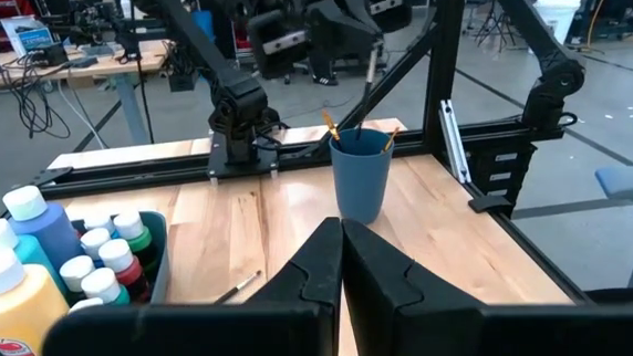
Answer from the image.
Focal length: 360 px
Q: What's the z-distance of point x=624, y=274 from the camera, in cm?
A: Approximately 149 centimeters.
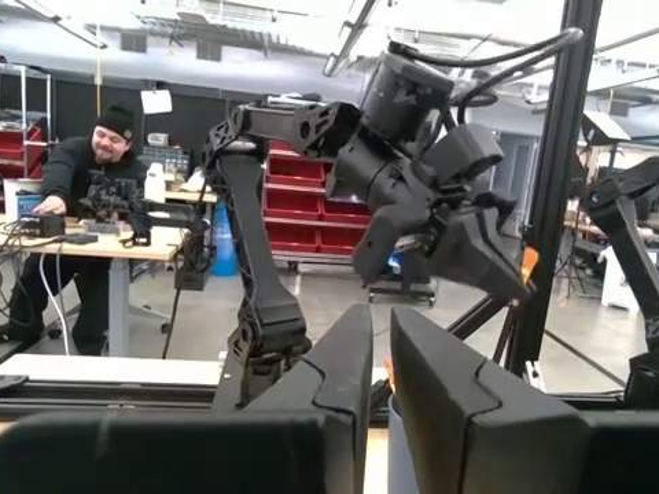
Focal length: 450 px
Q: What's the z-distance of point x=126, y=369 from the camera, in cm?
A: Approximately 70 centimeters.
